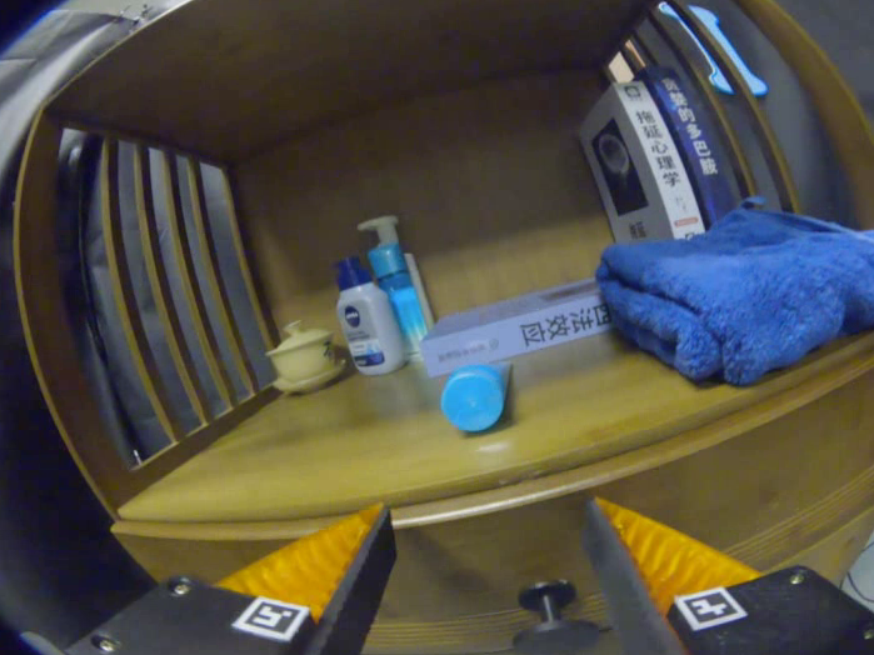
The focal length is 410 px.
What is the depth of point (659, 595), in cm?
7.7
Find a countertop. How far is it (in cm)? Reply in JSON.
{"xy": [379, 440], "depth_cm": 22.0}
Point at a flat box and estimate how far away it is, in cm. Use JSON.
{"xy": [514, 325], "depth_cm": 32.5}
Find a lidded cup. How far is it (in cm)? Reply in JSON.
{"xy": [304, 354], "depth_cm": 40.0}
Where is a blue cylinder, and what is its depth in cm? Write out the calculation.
Pixel: (477, 396)
Endpoints: (440, 399), (507, 399)
Size in pixels = 507 - 440 = 67 px
True size ≈ 3.1 cm
Depth = focal length × true size / size in pixels = 410 × 3.1 / 67 = 19.0 cm
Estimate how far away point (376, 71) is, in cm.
31.9
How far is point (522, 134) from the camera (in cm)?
43.4
